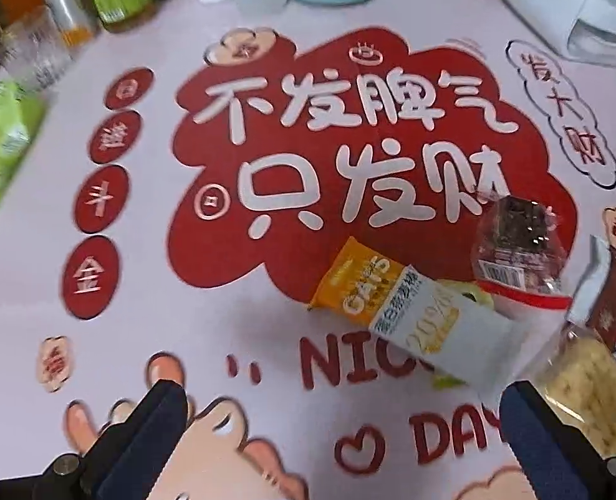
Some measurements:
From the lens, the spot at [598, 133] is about 310 millimeters away.
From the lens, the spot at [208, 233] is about 262 millimeters away.
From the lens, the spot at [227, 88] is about 328 millimeters away.
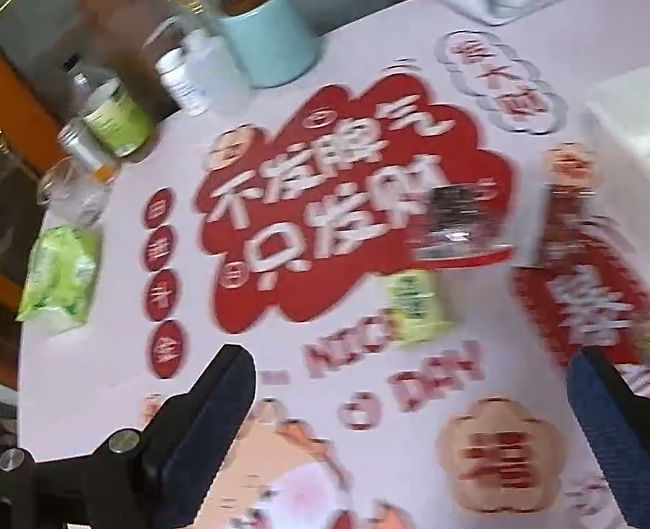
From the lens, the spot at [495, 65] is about 459 millimeters away.
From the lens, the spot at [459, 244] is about 364 millimeters away.
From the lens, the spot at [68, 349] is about 507 millimeters away.
